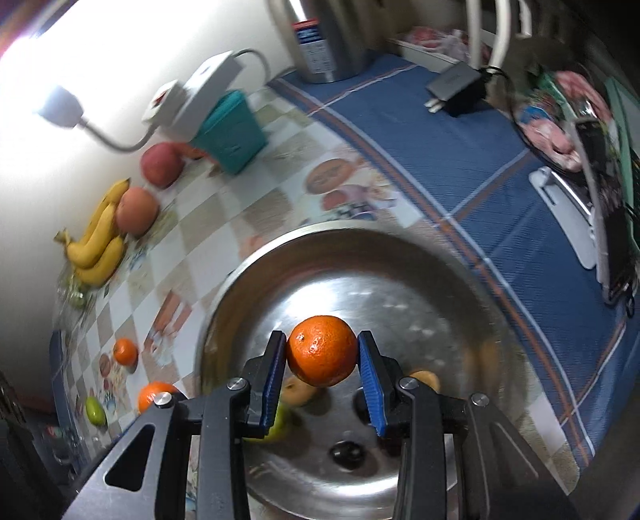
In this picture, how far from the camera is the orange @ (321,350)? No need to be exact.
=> Close to 10 cm.
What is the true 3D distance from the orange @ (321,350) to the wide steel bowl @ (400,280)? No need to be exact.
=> Close to 10 cm.
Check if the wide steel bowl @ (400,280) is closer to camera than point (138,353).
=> yes
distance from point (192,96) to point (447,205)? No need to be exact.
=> Close to 26 cm.
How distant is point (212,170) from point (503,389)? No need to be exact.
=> The distance is about 39 cm.
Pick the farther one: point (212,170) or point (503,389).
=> Point (212,170).
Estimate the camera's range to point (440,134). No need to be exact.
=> The camera is 21 cm from point (440,134).
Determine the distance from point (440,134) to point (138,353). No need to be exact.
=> Roughly 45 cm in a straight line.
